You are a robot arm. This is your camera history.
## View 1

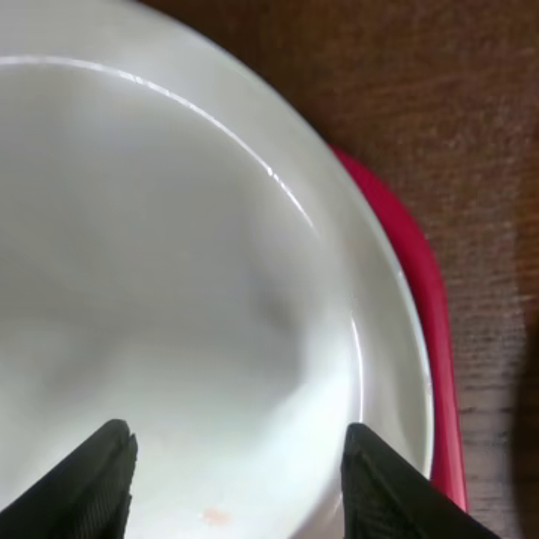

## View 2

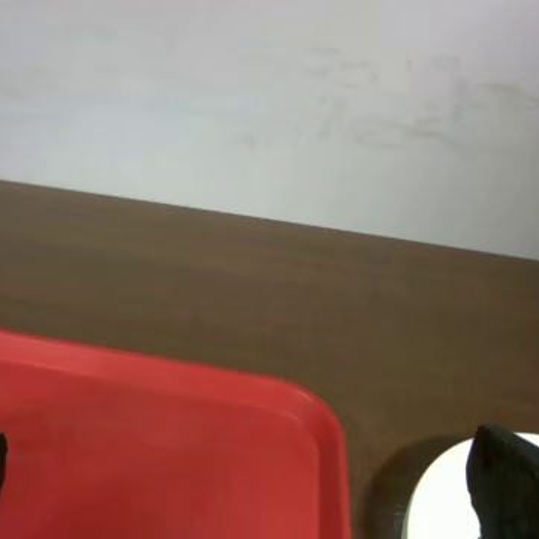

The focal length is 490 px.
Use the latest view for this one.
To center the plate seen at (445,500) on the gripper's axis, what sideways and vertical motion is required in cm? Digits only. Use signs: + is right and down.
[11.5, 15.4]

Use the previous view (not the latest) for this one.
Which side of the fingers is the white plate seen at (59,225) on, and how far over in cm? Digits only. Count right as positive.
-4.5

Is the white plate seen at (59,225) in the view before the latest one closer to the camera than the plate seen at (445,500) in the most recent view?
yes

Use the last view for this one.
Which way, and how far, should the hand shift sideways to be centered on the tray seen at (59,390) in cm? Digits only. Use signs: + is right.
-12.0

